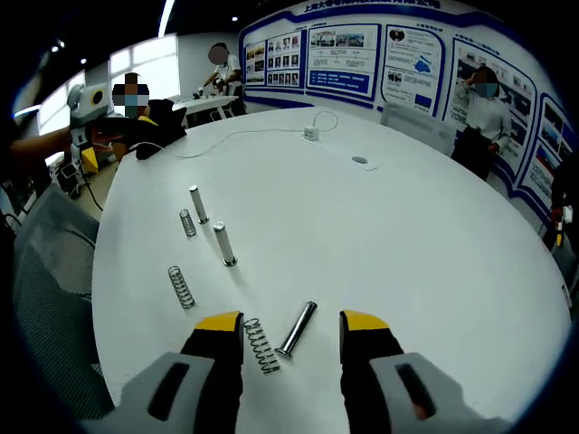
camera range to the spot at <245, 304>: 17.3 cm.
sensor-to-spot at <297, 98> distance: 262.7 cm.
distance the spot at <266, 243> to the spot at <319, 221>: 8.2 cm.
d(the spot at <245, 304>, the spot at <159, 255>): 14.0 cm.
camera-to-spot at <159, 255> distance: 20.7 cm.
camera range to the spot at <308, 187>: 32.7 cm.
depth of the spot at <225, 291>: 18.2 cm.
